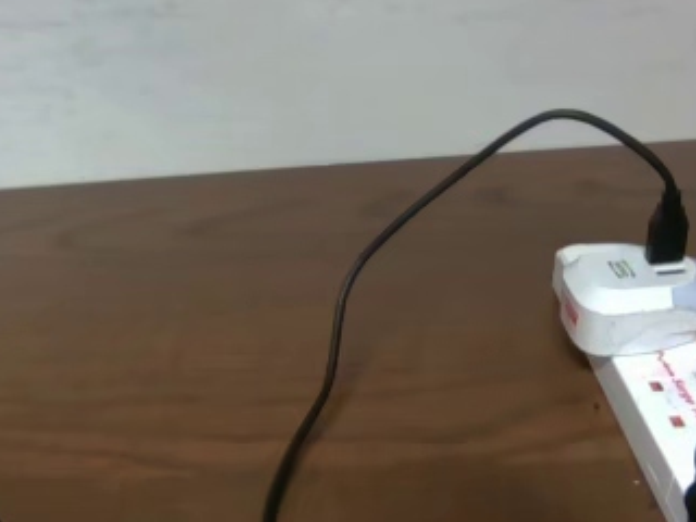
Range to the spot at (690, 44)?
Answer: 57.5cm
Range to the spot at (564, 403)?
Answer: 34.5cm
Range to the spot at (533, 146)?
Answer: 61.4cm
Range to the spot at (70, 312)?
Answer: 45.0cm
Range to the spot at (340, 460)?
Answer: 32.3cm
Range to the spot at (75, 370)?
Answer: 39.7cm
